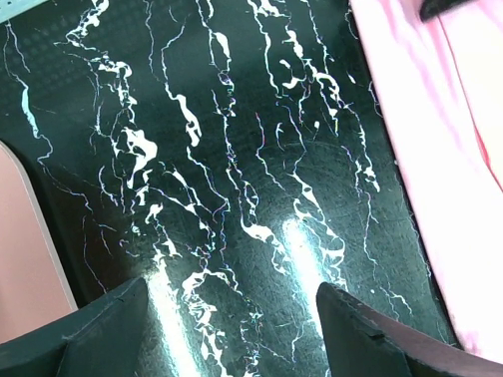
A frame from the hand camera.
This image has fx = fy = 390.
What's the depth of the pink shirt at pixel (475, 188) in this frame?
A. 15 in
B. 8 in
C. 29 in
D. 53 in
=> A
Give the horizontal offset in the image from the fingertips to the pink shirt at pixel (475, 188).
A. 9 in right
B. 9 in left
=> A
